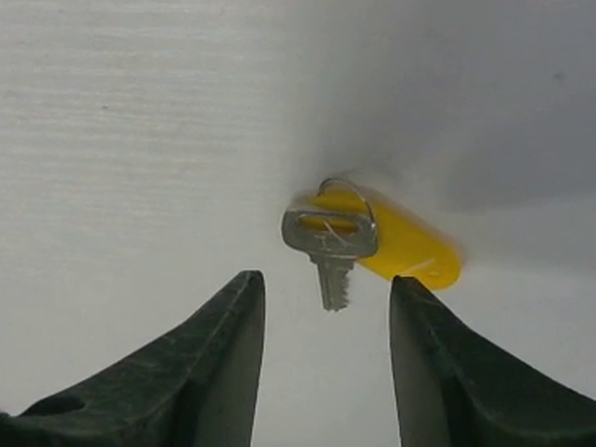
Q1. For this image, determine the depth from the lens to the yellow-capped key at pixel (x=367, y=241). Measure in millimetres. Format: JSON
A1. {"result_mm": 166}

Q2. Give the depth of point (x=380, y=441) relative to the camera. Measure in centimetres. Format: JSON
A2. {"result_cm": 29.5}

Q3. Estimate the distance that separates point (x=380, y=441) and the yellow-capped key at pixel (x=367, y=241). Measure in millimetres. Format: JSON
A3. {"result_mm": 161}

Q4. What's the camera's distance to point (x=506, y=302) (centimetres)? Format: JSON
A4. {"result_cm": 19.2}

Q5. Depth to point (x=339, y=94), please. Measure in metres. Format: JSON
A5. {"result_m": 0.136}

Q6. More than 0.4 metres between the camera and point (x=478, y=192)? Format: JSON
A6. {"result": false}

